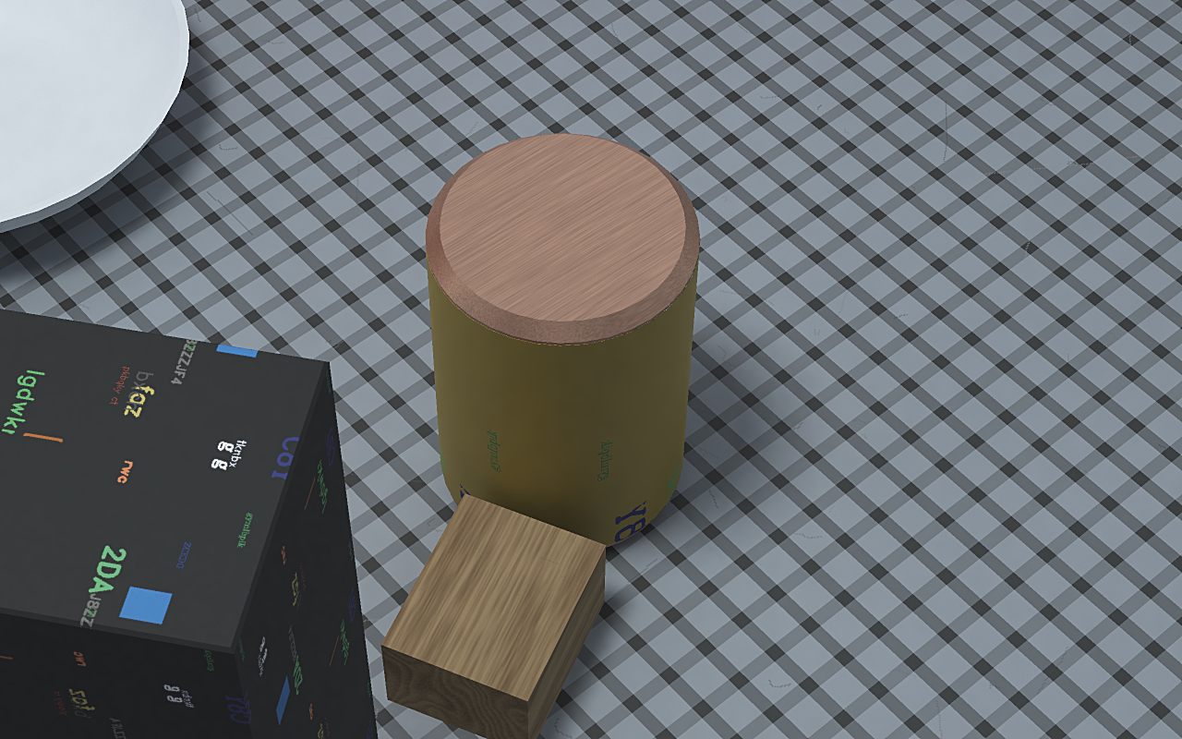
distance from the surface at x=256, y=66 to the block seen at x=494, y=622 is roughly 26 cm
Measured from the camera, the block seen at x=494, y=622 is 63 cm away.
From the lens, the can seen at x=563, y=331 is about 60 cm away.
Of the surface at x=988, y=136 and the surface at x=770, y=623, nearest the camera position is the surface at x=770, y=623.
Judging by eye, the surface at x=508, y=719 is 63 cm from the camera.
In this image, the depth of the surface at x=1033, y=473 is roughly 70 cm.
Straight-line distance, the surface at x=508, y=719 to the can seen at x=563, y=331: 11 cm.
The surface at x=128, y=93 lies at roughly 78 cm from the camera.
